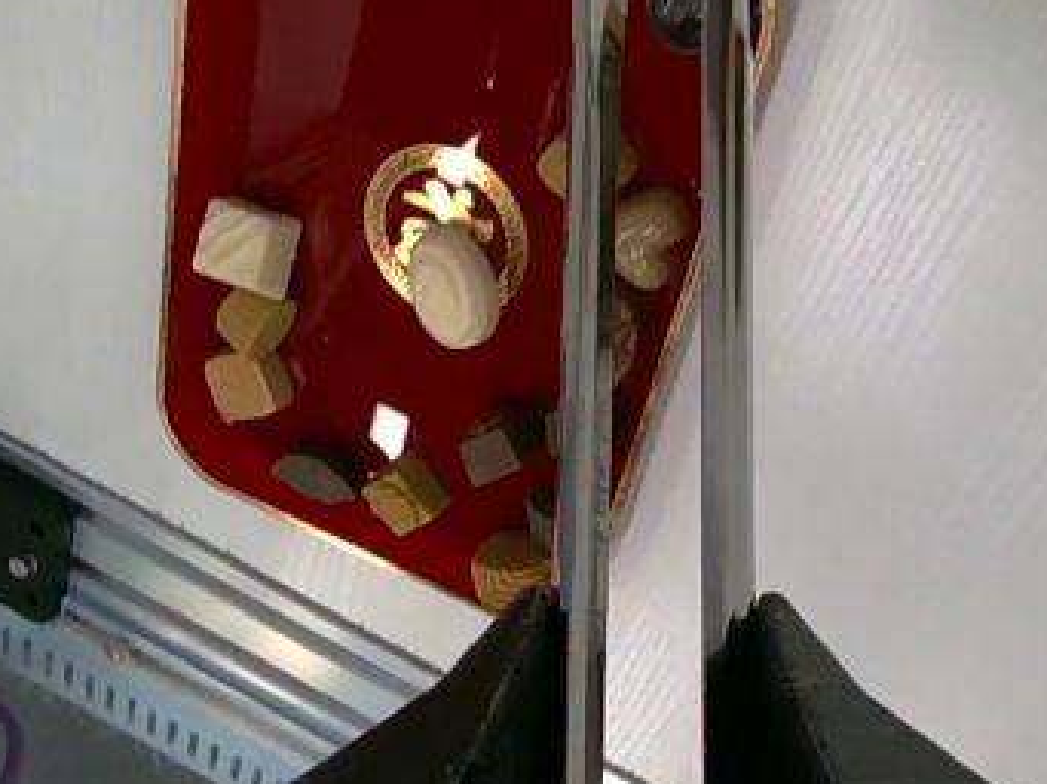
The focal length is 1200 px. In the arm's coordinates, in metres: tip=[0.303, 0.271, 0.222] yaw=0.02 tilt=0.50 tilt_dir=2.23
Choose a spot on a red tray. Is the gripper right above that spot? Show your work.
Red tray: pixel (375, 1)
Spot straight below the gripper: (902, 197)
Error right in the picture ≈ -0.151 m
Error up in the picture ≈ 0.044 m
Picture right, in the arm's axes = (cos(yaw), sin(yaw)) = (cos(0.02), sin(0.02)) = (1.000, 0.020)
Picture up, in the arm's axes = (-sin(yaw), cos(yaw)) = (-0.020, 1.000)
Move = error right × picture right + error up × picture up = -0.151 × (1.000, 0.020) + 0.044 × (-0.020, 1.000) = (-0.152, 0.041) m
Target = tip + move = (0.303, 0.271) + (-0.152, 0.041) = (0.151, 0.312) m
Distance to move = √((-0.152)² + 0.041²) = 0.157 m
Lined up (within 0.02 m)? 0.157 ≥ 0.02, so no
